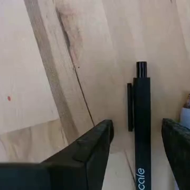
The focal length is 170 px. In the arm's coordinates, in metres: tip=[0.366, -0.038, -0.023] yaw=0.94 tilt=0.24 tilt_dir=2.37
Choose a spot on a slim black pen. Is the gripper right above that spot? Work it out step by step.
Slim black pen: at (142, 132)
Going straight down, the gripper lands at: (135, 124)
Error right in the image ≈ 0.001 m
Error up in the image ≈ 0.002 m
Image right, in the arm's axes = (cos(yaw), sin(yaw)) = (cos(0.94), sin(0.94)) = (0.590, 0.808)
Image up, in the arm's axes = (-sin(yaw), cos(yaw)) = (-0.808, 0.590)
Move = error right × image right + error up × image up = 0.001 × (0.590, 0.808) + 0.002 × (-0.808, 0.590) = (-0.001, 0.002) m
New position = tip + move = (0.366, -0.038) + (-0.001, 0.002) = (0.365, -0.036) m
Length of the move = √((-0.001)² + 0.002²) = 0.002 m
Lined up (within 0.02 m)? 0.002 < 0.02, so yes
